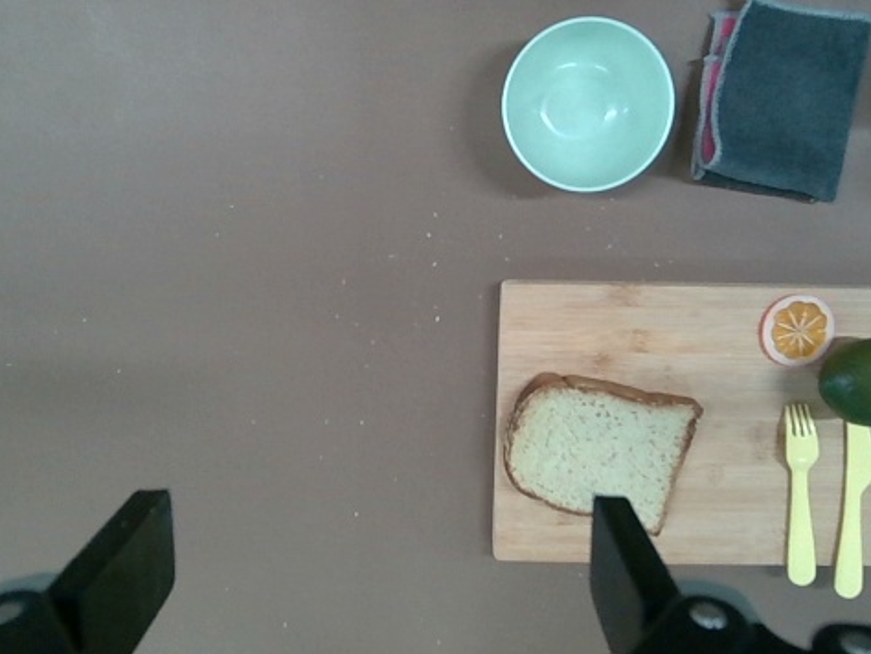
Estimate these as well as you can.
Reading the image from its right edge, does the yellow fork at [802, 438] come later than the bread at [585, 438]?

no

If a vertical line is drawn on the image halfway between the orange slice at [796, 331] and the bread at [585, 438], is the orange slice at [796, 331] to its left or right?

right

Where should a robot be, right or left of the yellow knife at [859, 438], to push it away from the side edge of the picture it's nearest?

right

